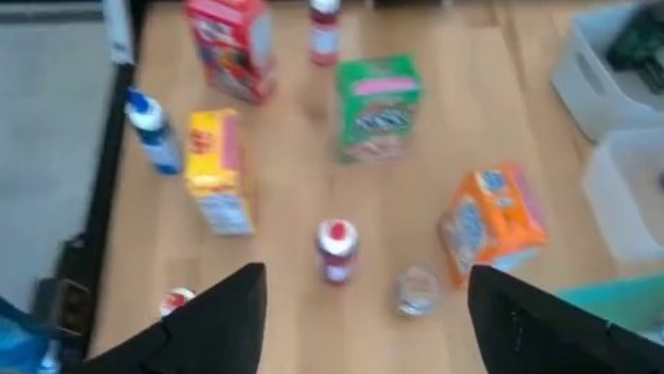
(1) Along the gripper's forward direction, how far do the fingertips have left to the green carton at pixel (380, 84) in centimetres? Roughly is fine. Tell me briefly.
Solution: Roughly 33 cm ahead of the tips.
(2) The gripper must shift which way to line up with the blue-capped bottle at pixel (147, 115), left or right? Tell me briefly.
Solution: From what I can see, left.
(3) Could you tell me the side and height adjustment to line the gripper up with the red carton at pixel (228, 16) in centimetres? Roughly is fine. Tell me briefly.
Solution: Just 11 cm to the left and 7 cm up.
(4) Advance the TCP 15 cm along its approach direction: would it remain short of the blue-capped bottle at pixel (147, 115)? Return a boolean.
Solution: true
(5) Lining up with the green carton at pixel (380, 84) — what's the left/right and up/down move for the gripper in centimetres? Roughly is fine. Tell me briefly.
Solution: Jog 3 cm to the right and 1 cm up.
